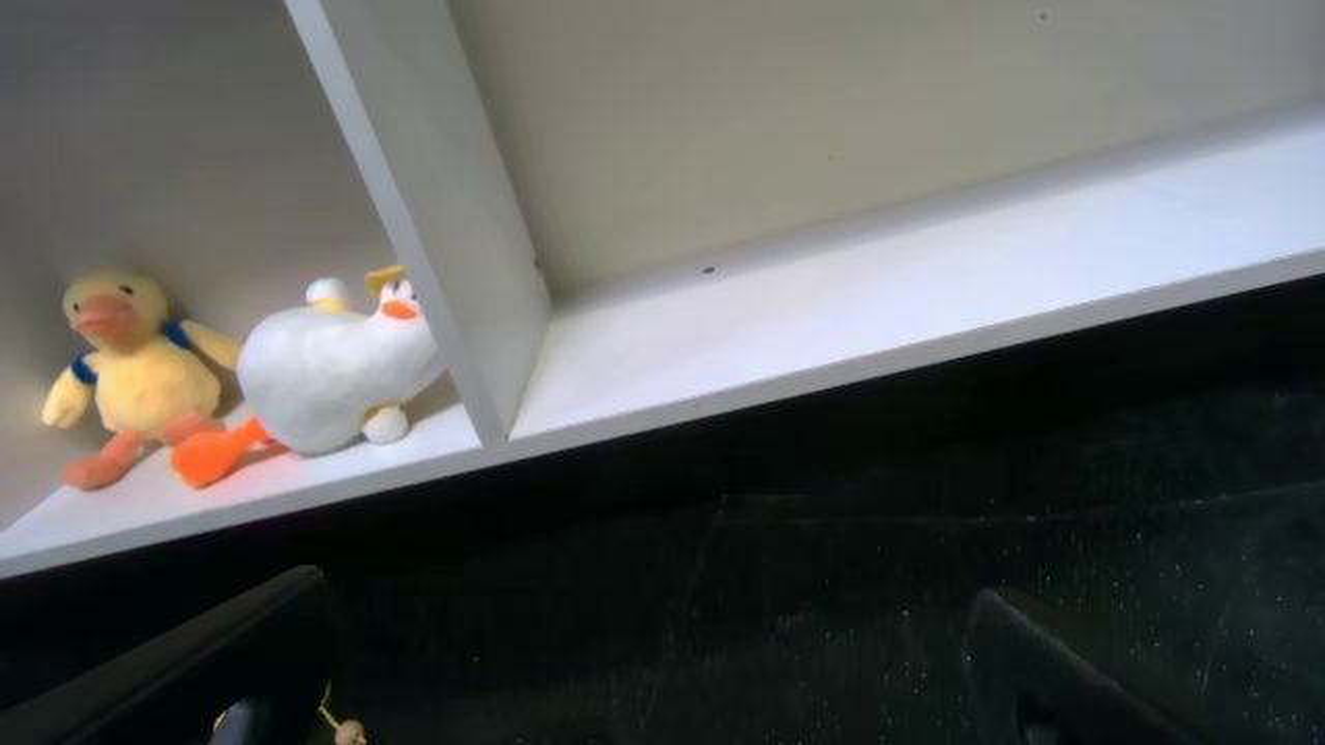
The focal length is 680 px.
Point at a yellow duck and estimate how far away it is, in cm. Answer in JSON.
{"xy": [154, 383], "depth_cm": 41.2}
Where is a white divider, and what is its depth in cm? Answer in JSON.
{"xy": [384, 42], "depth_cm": 29.2}
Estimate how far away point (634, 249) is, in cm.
48.5
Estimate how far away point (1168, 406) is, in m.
0.353
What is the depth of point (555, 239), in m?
0.476
